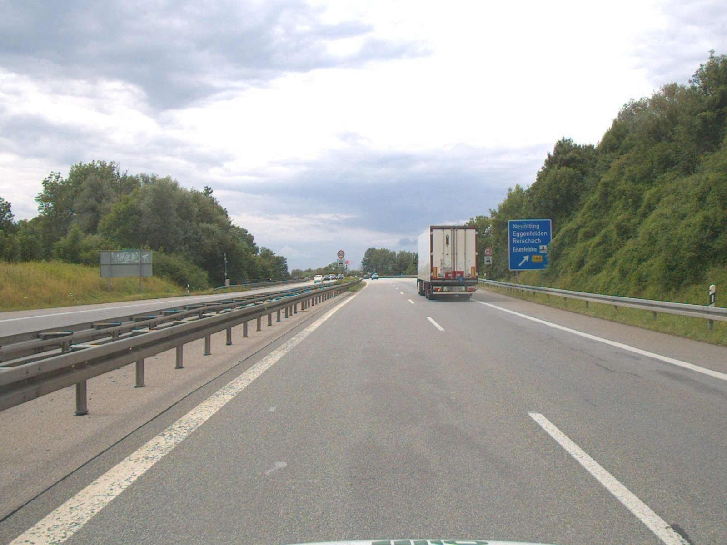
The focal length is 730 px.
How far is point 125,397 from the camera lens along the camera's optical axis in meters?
9.33

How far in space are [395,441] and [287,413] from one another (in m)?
1.72

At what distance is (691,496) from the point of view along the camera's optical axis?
509cm

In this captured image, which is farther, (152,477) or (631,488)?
(152,477)

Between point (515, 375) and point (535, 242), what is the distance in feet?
158

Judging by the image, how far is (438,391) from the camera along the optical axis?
9.66 meters

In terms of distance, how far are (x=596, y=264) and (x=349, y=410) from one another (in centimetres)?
3938

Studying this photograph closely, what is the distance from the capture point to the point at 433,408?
841 cm

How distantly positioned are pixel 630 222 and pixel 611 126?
30.9 metres

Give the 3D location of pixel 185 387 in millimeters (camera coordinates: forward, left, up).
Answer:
(9924, 2376, -1463)

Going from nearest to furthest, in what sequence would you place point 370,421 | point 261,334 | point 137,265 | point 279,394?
1. point 370,421
2. point 279,394
3. point 261,334
4. point 137,265

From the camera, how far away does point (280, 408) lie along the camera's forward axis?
840 cm

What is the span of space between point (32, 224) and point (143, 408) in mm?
55452

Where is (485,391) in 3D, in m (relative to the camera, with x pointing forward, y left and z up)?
(9.60, -1.60, -1.49)

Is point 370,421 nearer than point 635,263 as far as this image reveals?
Yes

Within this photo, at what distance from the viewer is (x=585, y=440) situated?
6776 mm

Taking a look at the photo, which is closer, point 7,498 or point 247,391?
point 7,498

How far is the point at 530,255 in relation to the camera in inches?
2280

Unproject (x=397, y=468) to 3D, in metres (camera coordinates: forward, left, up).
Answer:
(5.82, -0.27, -1.48)

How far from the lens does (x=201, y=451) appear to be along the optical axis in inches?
251

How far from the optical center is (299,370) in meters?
11.7

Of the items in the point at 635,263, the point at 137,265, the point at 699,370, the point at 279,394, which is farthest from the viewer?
the point at 137,265

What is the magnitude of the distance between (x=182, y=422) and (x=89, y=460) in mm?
1546
